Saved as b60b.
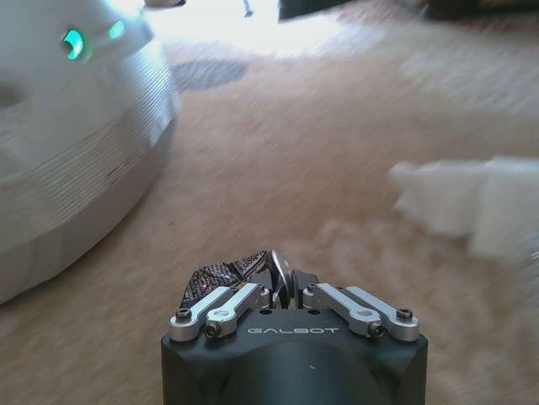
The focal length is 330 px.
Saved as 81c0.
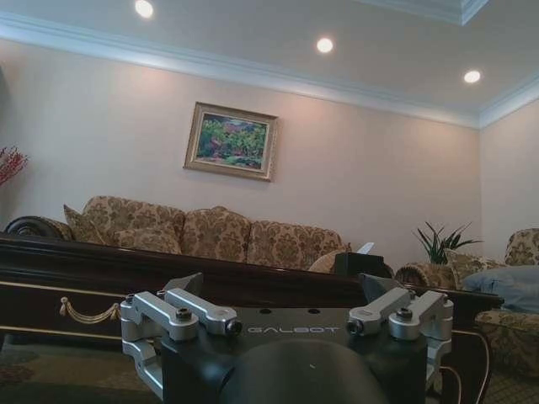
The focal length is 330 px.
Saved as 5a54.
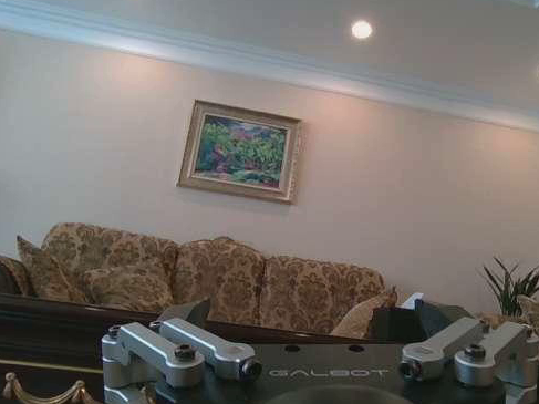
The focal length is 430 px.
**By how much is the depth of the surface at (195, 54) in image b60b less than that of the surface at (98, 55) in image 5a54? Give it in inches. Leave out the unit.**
89.7

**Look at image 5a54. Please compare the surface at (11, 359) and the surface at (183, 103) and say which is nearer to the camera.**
surface at (11, 359)

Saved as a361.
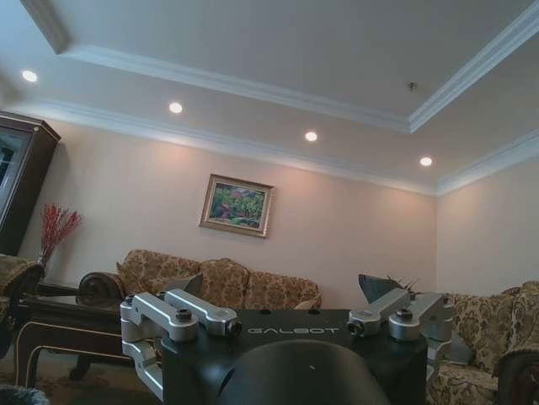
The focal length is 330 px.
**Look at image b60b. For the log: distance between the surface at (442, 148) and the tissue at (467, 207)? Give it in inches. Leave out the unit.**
7.8

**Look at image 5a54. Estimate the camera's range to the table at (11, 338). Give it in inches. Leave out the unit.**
29.6

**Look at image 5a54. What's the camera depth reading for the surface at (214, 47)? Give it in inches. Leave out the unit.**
133.7

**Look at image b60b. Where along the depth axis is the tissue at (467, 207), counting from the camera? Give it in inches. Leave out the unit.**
12.6

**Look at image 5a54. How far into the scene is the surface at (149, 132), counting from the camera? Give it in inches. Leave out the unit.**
125.2

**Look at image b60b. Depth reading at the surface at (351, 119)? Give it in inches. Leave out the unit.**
23.0

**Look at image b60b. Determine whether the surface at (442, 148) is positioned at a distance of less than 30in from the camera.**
yes

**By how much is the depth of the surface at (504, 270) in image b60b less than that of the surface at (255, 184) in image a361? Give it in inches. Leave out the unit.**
151.8

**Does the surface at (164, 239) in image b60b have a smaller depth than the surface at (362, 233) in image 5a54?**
yes

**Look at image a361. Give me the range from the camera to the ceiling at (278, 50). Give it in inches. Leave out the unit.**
110.7

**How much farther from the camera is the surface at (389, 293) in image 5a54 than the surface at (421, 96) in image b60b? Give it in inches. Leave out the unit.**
62.6

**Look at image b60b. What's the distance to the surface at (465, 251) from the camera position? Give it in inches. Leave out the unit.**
12.7

